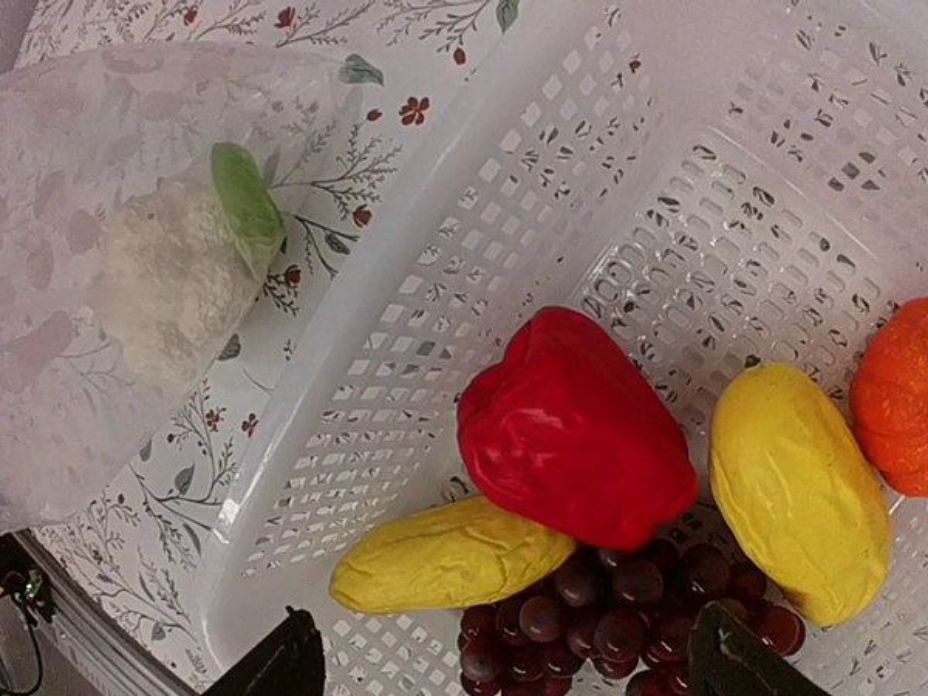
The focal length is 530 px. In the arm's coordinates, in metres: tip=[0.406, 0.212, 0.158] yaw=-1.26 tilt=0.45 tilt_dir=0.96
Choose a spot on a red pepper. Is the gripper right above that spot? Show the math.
Red pepper: pixel (573, 426)
Spot straight below the gripper: (571, 502)
Offset right in the image ≈ 0.001 m
Offset up in the image ≈ 0.028 m
Image right, in the arm's axes = (cos(yaw), sin(yaw)) = (cos(-1.26), sin(-1.26)) = (0.306, -0.952)
Image up, in the arm's axes = (-sin(yaw), cos(yaw)) = (0.952, 0.306)
Move = offset right × image right + offset up × image up = 0.001 × (0.306, -0.952) + 0.028 × (0.952, 0.306) = (0.027, 0.008) m
Target = tip + move = (0.406, 0.212) + (0.027, 0.008) = (0.433, 0.220) m
Distance to move = √(0.027² + 0.008²) = 0.028 m
Lined up (within 0.02 m)? 0.028 ≥ 0.02, so no
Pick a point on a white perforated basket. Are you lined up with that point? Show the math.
White perforated basket: pixel (464, 263)
Spot straight below the gripper: (571, 502)
Offset right in the image ≈ -0.033 m
Offset up in the image ≈ 0.080 m
Image right, in the arm's axes = (cos(yaw), sin(yaw)) = (cos(-1.26), sin(-1.26)) = (0.306, -0.952)
Image up, in the arm's axes = (-sin(yaw), cos(yaw)) = (0.952, 0.306)
Move = offset right × image right + offset up × image up = -0.033 × (0.306, -0.952) + 0.080 × (0.952, 0.306) = (0.066, 0.056) m
Target = tip + move = (0.406, 0.212) + (0.066, 0.056) = (0.472, 0.268) m
Distance to move = √(0.066² + 0.056²) = 0.087 m
Lined up (within 0.02 m)? 0.087 ≥ 0.02, so no
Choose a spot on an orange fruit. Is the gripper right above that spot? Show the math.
Orange fruit: pixel (924, 395)
Spot straight below the gripper: (571, 502)
Offset right in the image ≈ 0.126 m
Offset up in the image ≈ 0.036 m
Image right, in the arm's axes = (cos(yaw), sin(yaw)) = (cos(-1.26), sin(-1.26)) = (0.306, -0.952)
Image up, in the arm's axes = (-sin(yaw), cos(yaw)) = (0.952, 0.306)
Move = offset right × image right + offset up × image up = 0.126 × (0.306, -0.952) + 0.036 × (0.952, 0.306) = (0.073, -0.109) m
Target = tip + move = (0.406, 0.212) + (0.073, -0.109) = (0.479, 0.103) m
Distance to move = √(0.073² + (-0.109)²) = 0.131 m
Lined up (within 0.02 m)? 0.131 ≥ 0.02, so no
